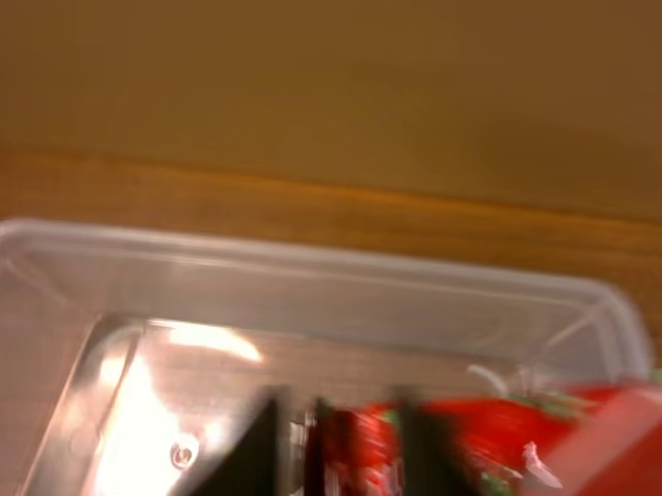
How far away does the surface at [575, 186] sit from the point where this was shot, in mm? Depth: 317 millimetres.
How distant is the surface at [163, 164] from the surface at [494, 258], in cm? Around 26.4 centimetres.
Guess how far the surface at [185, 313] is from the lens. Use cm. That's 28.5 centimetres.
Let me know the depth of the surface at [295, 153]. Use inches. Estimated at 13.0 inches.
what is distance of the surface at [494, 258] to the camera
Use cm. 31.8 centimetres.
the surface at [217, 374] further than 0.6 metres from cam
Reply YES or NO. NO.
